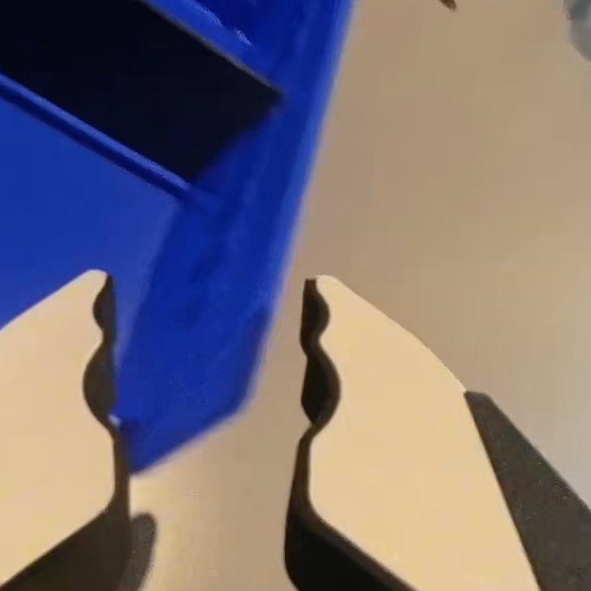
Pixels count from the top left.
Which sits closer to the camera, pixel <418, 551> or pixel <470, 2>, in this frame?
[A] pixel <470, 2>
[B] pixel <418, 551>

B

the depth at pixel <169, 486>?
[A] 226 mm
[B] 144 mm

A

Taking depth into account, what's the distance between pixel <487, 177> and pixel <316, 79>?
[A] 280 mm
[B] 177 mm

A

which of pixel <316, 79> and pixel <174, 398> does the camera see from farther away
[A] pixel <316, 79>
[B] pixel <174, 398>

A

How far is pixel <418, 551> to pixel <169, 486>?
[A] 180 mm
[B] 98 mm

A

